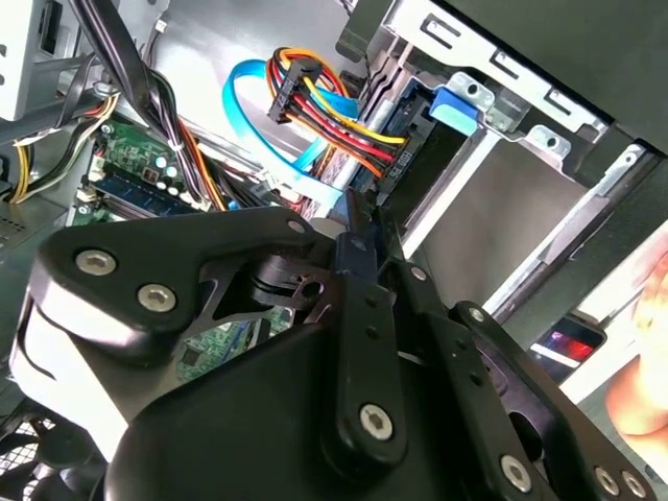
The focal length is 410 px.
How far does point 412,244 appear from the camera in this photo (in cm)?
17.3

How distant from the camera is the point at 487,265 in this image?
217 mm

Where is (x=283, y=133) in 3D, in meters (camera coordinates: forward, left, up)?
(0.304, 0.036, 0.085)

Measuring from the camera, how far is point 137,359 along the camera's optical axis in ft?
0.222

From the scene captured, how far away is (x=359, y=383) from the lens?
0.069 m

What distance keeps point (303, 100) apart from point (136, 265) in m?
0.096

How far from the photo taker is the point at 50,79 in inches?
8.36

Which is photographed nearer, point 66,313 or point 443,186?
point 66,313

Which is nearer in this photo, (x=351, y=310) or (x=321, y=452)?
(x=321, y=452)

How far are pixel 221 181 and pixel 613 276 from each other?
33.8 centimetres

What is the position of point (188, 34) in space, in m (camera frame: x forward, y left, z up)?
(0.276, 0.097, 0.143)

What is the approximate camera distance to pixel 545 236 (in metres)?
0.159

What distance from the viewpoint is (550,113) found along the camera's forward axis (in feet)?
0.437

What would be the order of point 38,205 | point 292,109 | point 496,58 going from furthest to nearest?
point 38,205 > point 292,109 > point 496,58

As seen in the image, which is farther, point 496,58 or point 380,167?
point 380,167

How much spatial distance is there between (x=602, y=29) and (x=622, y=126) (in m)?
0.032

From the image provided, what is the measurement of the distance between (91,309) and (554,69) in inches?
5.32

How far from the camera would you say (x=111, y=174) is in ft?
0.974

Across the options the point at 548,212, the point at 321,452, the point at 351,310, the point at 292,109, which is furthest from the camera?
the point at 548,212

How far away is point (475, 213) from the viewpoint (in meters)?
0.259

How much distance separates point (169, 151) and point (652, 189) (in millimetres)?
281

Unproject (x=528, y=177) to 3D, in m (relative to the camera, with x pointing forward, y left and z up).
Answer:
(0.216, -0.103, 0.037)

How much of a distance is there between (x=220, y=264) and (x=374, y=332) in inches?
1.42
